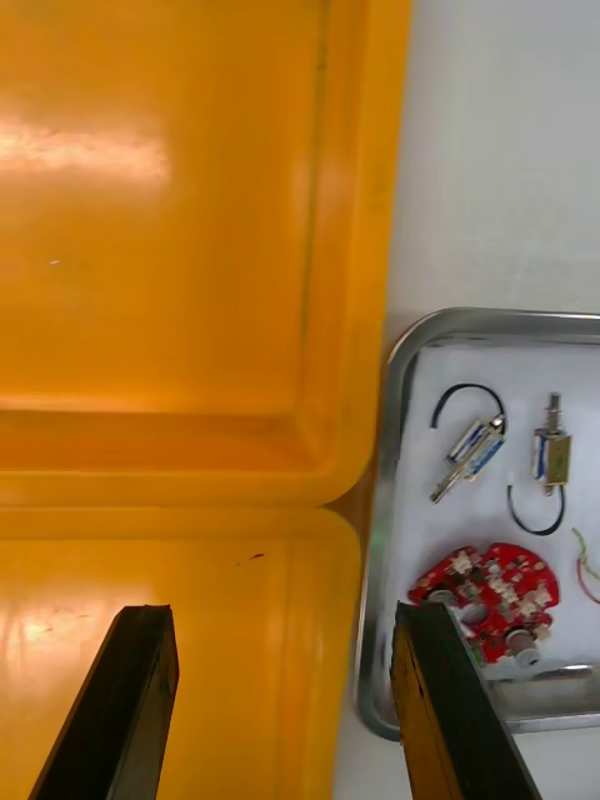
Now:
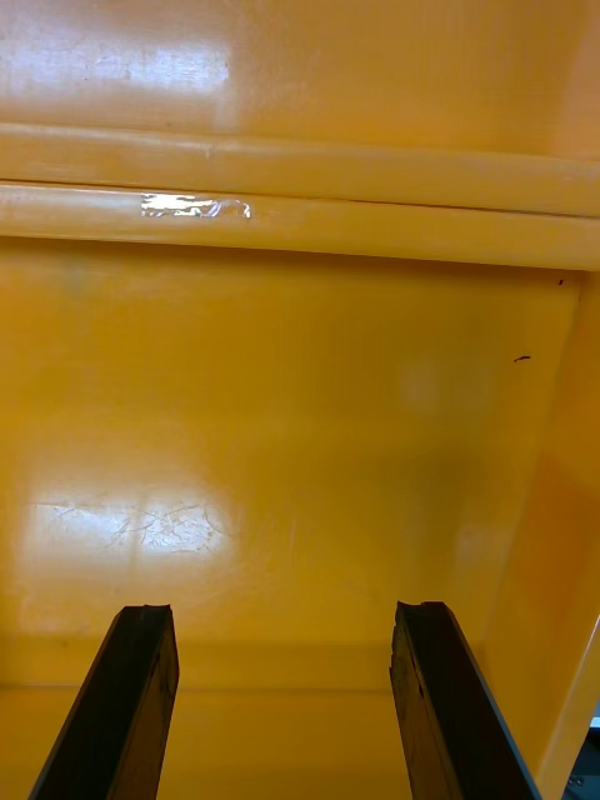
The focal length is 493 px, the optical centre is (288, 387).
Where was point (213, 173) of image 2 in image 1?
out of view
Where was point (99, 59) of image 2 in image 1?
out of view
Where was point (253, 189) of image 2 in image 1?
out of view
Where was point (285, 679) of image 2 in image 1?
out of view
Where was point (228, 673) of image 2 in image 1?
out of view
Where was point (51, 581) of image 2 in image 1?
out of view
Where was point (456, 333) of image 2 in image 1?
[195, 541]
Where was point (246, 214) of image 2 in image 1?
out of view
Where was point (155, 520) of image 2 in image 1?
out of view
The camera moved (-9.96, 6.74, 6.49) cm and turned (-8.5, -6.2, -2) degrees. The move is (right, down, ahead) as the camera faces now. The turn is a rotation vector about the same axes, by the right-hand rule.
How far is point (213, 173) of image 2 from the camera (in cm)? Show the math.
Match in image 1: out of view, so can't triangulate
Depth ≈ 13.7 cm
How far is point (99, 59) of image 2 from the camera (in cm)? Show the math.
Match in image 1: out of view, so can't triangulate
Depth ≈ 18.0 cm
